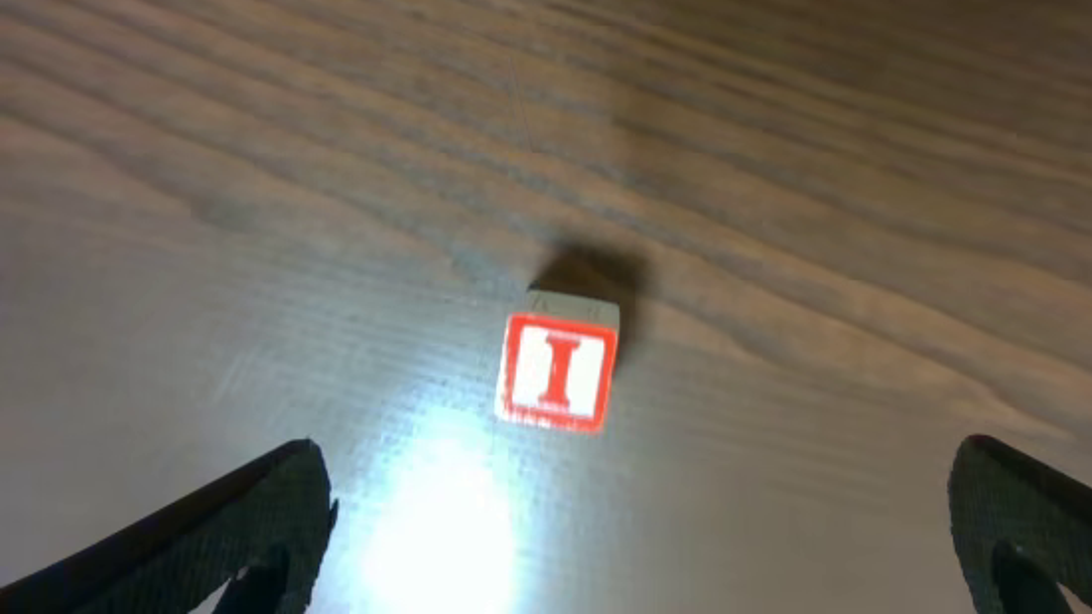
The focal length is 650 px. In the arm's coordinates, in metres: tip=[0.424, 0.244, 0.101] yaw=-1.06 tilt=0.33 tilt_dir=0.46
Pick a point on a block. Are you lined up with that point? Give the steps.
Block: at (562, 334)
Going straight down, the gripper lands at: (626, 331)
Error right in the image ≈ -0.017 m
Error up in the image ≈ 0.006 m
Image right, in the arm's axes = (cos(yaw), sin(yaw)) = (cos(-1.06), sin(-1.06)) = (0.489, -0.872)
Image up, in the arm's axes = (-sin(yaw), cos(yaw)) = (0.872, 0.489)
Move = error right × image right + error up × image up = -0.017 × (0.489, -0.872) + 0.006 × (0.872, 0.489) = (-0.003, 0.018) m
Goal = tip + move = (0.424, 0.244) + (-0.003, 0.018) = (0.421, 0.262) m
Length of the move = √((-0.003)² + 0.018²) = 0.018 m
Lined up (within 0.02 m)? 0.018 < 0.02, so yes
